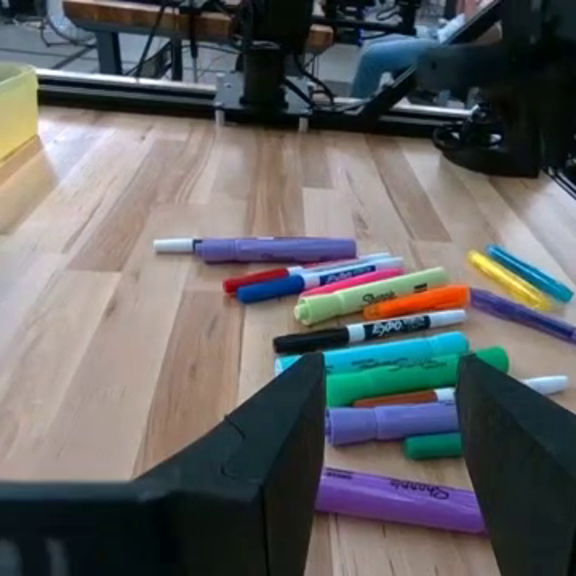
How far ahead along the tool axis is the yellow marker at pixel (522,290) from the TCP?
About 0.284 m.

How far forward of the tool tip is the yellow-green marker at pixel (316,309), along the tool axis?
0.224 m.

Where is the purple marker at pixel (359,495) relative to my fingertips, in my own frame?
Approximately 0.008 m to the left, 0.107 m down and 0.088 m forward.

How much reach is still needed along the approach axis to get level with the orange marker at pixel (440,298)?
I'd say 0.259 m.

In this wrist-cam shot, is the yellow-green marker at pixel (316,309) on the left or the right side of the fingers?
Pretty sure it's left.

